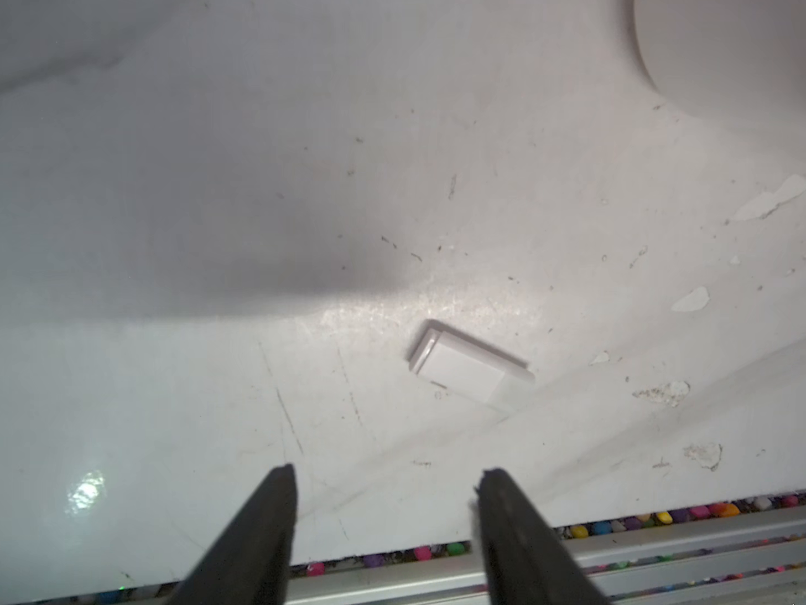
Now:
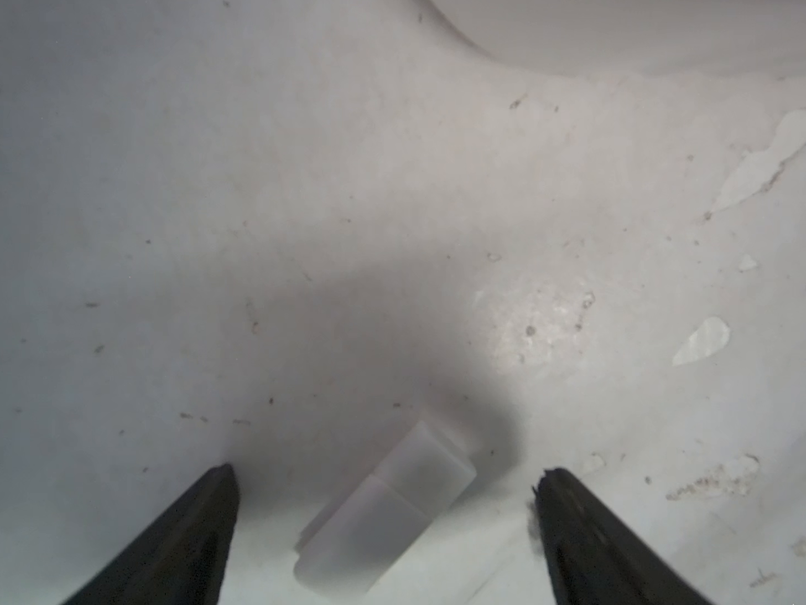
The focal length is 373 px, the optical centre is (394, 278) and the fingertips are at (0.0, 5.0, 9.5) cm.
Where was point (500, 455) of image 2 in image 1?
[555, 333]
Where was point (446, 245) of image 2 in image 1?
[581, 184]
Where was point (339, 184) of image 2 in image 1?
[539, 119]
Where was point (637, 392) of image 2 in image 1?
[644, 320]
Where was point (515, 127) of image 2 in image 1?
[651, 122]
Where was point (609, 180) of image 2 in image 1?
[685, 178]
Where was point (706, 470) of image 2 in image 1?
[660, 384]
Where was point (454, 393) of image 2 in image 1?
[546, 282]
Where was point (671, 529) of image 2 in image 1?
[626, 416]
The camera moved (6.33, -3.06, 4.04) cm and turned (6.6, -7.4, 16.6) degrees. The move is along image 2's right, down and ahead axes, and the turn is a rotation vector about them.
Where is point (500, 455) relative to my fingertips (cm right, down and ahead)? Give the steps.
Match in image 1: (555, 333)
Lens distortion: small
Corrected for the turn = (555, 333) rotated by (-6.6, 7.4, -16.6) degrees = (635, 322)
Disparity in x = 635 - 500 = 135 px
Pixels from centre = 635 - 394 = 241 px
Depth = (focal length × move right - pixels from centre × move ahead) / disparity = (373 × 6.33 - 241 × 4.04) / 135 = (2361.09 - 973.64) / 135 = 1387.45 / 135 = 10.3 cm
Right of the camera ≈ 2.9 cm
Down from the camera ≈ 4.6 cm
From the fingertips = (right, down, depth) - fingertips = (2.9, 4.6, 10.3) - (0.0, 5.0, 9.5) = (2.9, -0.4, 0.8) cm
Between the fingers? maybe
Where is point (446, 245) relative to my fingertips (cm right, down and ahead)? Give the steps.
Match in image 1: (581, 184)
Lens distortion: small
Corrected for the turn = (581, 184) rotated by (-6.6, 7.4, -16.6) degrees = (607, 165)
Disparity in x = 607 - 446 = 161 px
Pixels from centre = 607 - 394 = 213 px
Depth = (focal length × move right - pixels from centre × move ahead) / disparity = (373 × 6.33 - 213 × 4.04) / 161 = (2361.09 - 860.52) / 161 = 1500.57 / 161 = 9.3 cm
Right of the camera = (x - centre x) × depth / focal length = (446 - 394) × 9.3 / 373 = 1.3 cm
Down from the camera = (y - centre y) × depth / focal length = (245 - 278) × 9.3 / 373 = -0.8 cm
From the fingertips = (right, down, depth) - fingertips = (1.3, -0.8, 9.3) - (0.0, 5.0, 9.5) = (1.3, -5.8, -0.2) cm
Between the fingers? no
